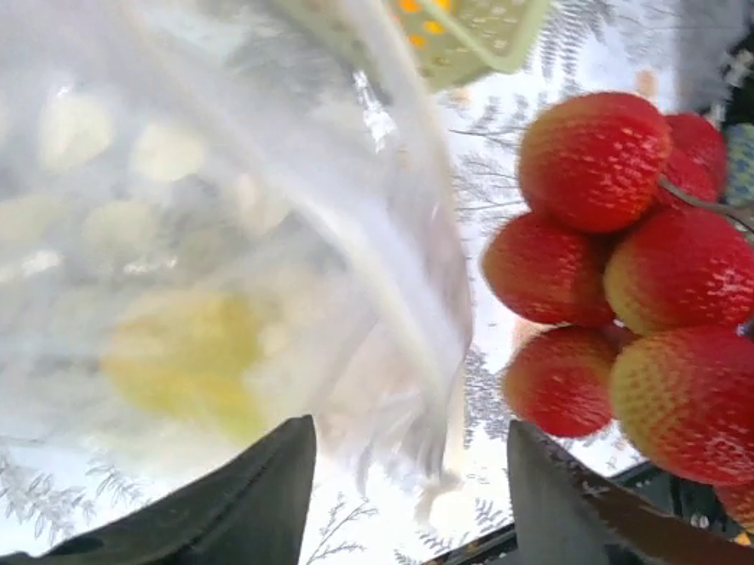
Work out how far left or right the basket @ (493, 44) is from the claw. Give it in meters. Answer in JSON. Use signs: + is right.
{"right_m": 0.039}
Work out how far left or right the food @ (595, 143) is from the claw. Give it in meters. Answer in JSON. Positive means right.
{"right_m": 0.048}
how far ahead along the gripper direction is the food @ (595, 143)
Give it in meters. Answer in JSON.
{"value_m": 0.062}
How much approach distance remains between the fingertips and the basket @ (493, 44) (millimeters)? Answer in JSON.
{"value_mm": 228}
